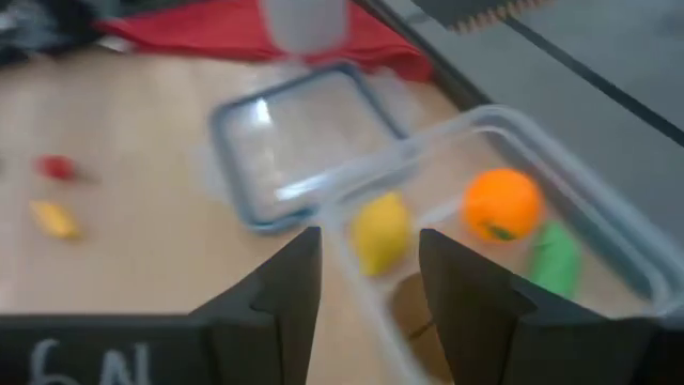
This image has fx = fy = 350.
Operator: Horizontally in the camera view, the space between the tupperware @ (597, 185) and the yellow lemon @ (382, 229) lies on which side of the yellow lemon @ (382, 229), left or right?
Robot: Right.
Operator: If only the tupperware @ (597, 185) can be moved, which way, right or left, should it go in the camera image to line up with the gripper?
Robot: Left.
